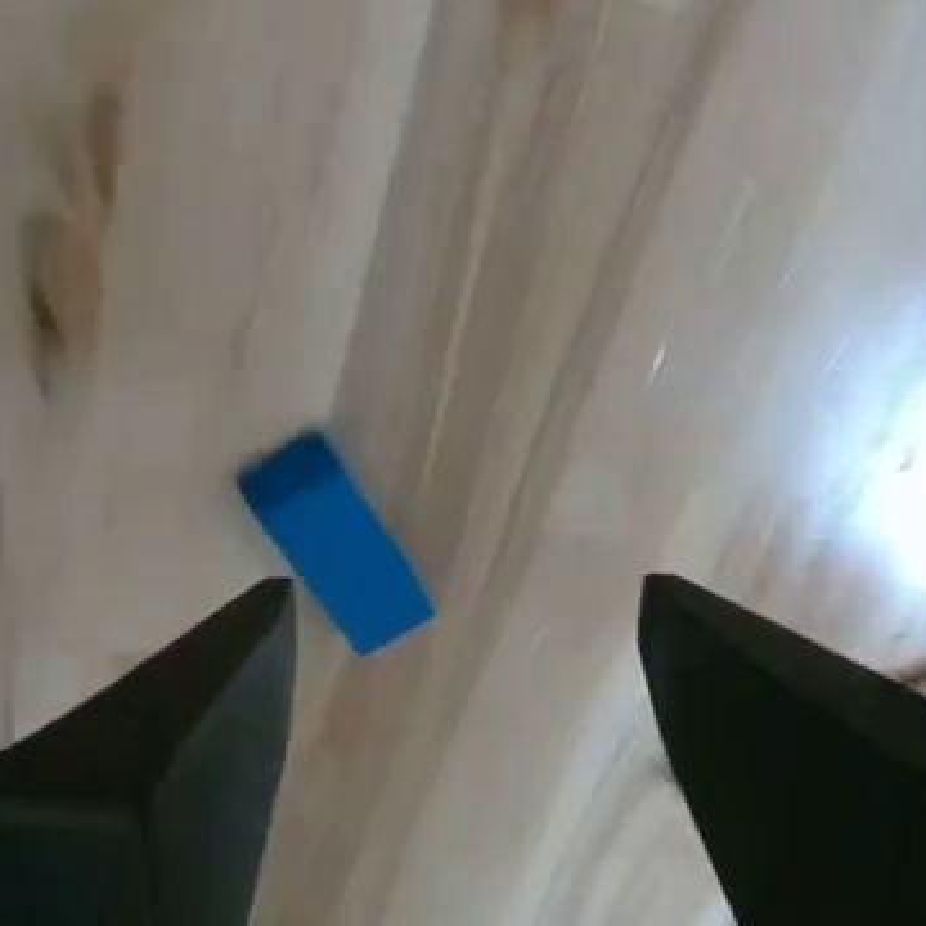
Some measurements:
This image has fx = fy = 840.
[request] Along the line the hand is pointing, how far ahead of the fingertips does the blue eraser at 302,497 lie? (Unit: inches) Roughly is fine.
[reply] 2
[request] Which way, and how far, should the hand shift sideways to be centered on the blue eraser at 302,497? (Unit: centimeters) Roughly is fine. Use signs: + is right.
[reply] -3
